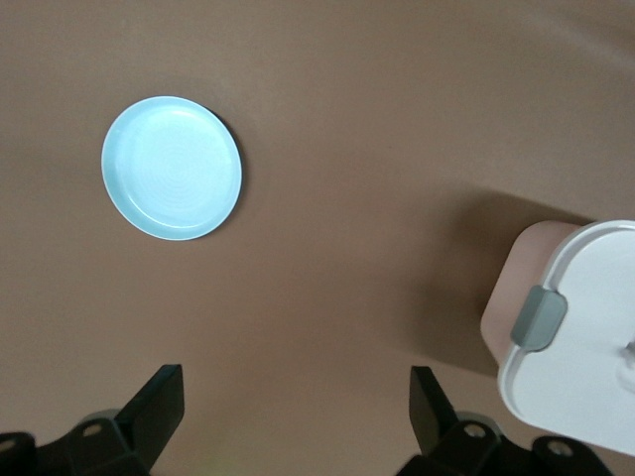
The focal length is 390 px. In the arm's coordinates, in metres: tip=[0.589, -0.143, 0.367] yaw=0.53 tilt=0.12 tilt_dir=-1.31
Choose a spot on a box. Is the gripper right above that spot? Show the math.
Box: pixel (576, 337)
Going straight down, the gripper lands at: (321, 232)
Error right in the picture ~ 0.261 m
Error up in the picture ~ -0.083 m
Picture right, in the arm's axes = (cos(yaw), sin(yaw)) = (cos(0.53), sin(0.53)) = (0.863, 0.506)
Picture up, in the arm's axes = (-sin(yaw), cos(yaw)) = (-0.506, 0.863)
Move = error right * picture right + error up * picture up = 0.261 * (0.863, 0.506) + (-0.083) * (-0.506, 0.863) = (0.267, 0.060) m
Goal = tip + move = (0.589, -0.143) + (0.267, 0.060) = (0.856, -0.083) m
Length of the move = sqrt(0.267**2 + 0.060**2) = 0.274 m
Lined up (within 0.02 m)? 0.274 >= 0.02, so no
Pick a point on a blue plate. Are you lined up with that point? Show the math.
Blue plate: pixel (172, 168)
Going straight down, the gripper lands at: (321, 232)
Error right in the picture ~ -0.199 m
Error up in the picture ~ 0.091 m
Picture right, in the arm's axes = (cos(yaw), sin(yaw)) = (cos(0.53), sin(0.53)) = (0.863, 0.506)
Picture up, in the arm's axes = (-sin(yaw), cos(yaw)) = (-0.506, 0.863)
Move = error right * picture right + error up * picture up = -0.199 * (0.863, 0.506) + 0.091 * (-0.506, 0.863) = (-0.218, -0.022) m
Goal = tip + move = (0.589, -0.143) + (-0.218, -0.022) = (0.371, -0.165) m
Length of the move = sqrt((-0.218)**2 + (-0.022)**2) = 0.219 m
Lined up (within 0.02 m)? 0.219 >= 0.02, so no
